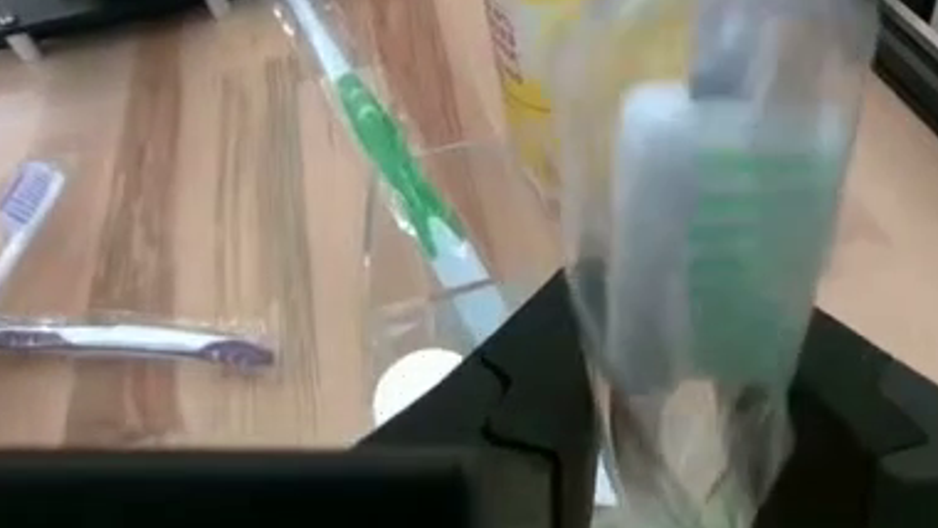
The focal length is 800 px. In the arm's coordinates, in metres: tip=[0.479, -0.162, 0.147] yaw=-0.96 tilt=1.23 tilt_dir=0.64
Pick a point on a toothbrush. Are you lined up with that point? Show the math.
Toothbrush: pixel (33, 188)
Where the gripper would land if lowered straight down: below the image
Error right in the image: about -0.247 m
Error up in the image: about 0.167 m
Image right, in the arm's axes = (cos(yaw), sin(yaw)) = (cos(-0.96), sin(-0.96)) = (0.574, -0.819)
Image up, in the arm's axes = (-sin(yaw), cos(yaw)) = (0.819, 0.574)
Move = error right * image right + error up * image up = -0.247 * (0.574, -0.819) + 0.167 * (0.819, 0.574) = (-0.005, 0.298) m
New position = tip + move = (0.479, -0.162) + (-0.005, 0.298) = (0.474, 0.136) m
Distance to move = sqrt((-0.005)^2 + 0.298^2) = 0.298 m
Lined up (within 0.02 m)? 0.298 >= 0.02, so no
